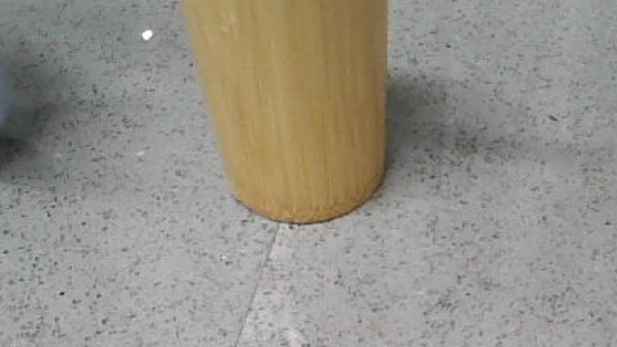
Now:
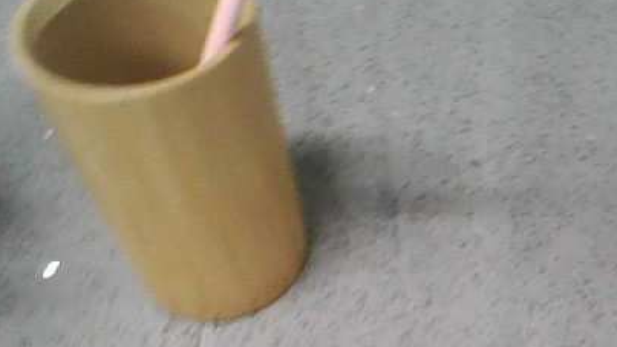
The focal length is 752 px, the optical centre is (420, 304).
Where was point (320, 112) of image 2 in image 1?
[408, 51]
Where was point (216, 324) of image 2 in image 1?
[292, 225]
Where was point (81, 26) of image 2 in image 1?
out of view
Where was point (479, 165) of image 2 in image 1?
[556, 120]
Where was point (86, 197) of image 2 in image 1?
[178, 96]
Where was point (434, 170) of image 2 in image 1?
[512, 118]
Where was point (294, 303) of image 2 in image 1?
[368, 217]
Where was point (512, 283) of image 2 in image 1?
[577, 229]
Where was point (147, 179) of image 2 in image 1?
[268, 57]
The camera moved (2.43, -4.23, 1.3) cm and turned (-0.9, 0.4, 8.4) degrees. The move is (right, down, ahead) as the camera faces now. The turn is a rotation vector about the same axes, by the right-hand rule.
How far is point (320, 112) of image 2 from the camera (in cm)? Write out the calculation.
Same point in image 1: (408, 51)
Lens distortion: small
Corrected for the turn = (408, 51) rotated by (0.9, -0.4, -8.4) degrees = (365, 43)
Shift in y = 43 - 112 = -69 px
Pixels from centre = 43 - 304 = -261 px
Depth = (focal length * move down - pixels from centre * move ahead) / shift = (752 * (-4.23) - (-261) * 1.3) / (-69) = (-3180.96 - (-339.3)) / (-69) = -2841.66 / (-69) = 41.2 cm
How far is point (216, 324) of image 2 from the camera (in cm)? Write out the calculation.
Same point in image 1: (292, 225)
Lens distortion: small
Corrected for the turn = (292, 225) rotated by (0.9, -0.4, -8.4) degrees = (275, 233)
Shift in y = 233 - 324 = -91 px
Pixels from centre = 233 - 304 = -71 px
Depth = (focal length * move down - pixels from centre * move ahead) / shift = (752 * (-4.23) - (-71) * 1.3) / (-91) = (-3180.96 - (-92.3)) / (-91) = -3088.66 / (-91) = 33.9 cm
